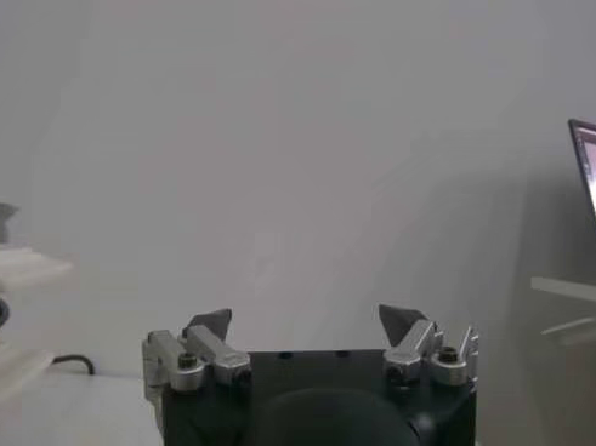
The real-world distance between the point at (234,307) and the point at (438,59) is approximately 50.7 cm.
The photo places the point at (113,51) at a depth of 56.1 cm.
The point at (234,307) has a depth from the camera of 58.4 cm.
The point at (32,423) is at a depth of 39.5 cm.
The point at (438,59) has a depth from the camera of 65.0 cm.
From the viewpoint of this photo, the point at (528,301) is 67.5 cm away.
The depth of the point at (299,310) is 60.2 cm.
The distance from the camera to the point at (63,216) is 54.8 cm.
